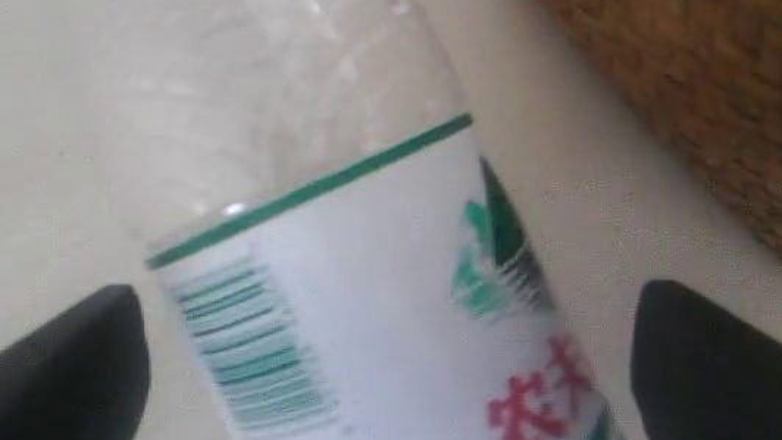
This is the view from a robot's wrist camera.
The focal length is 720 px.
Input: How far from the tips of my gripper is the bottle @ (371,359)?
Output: 31 millimeters
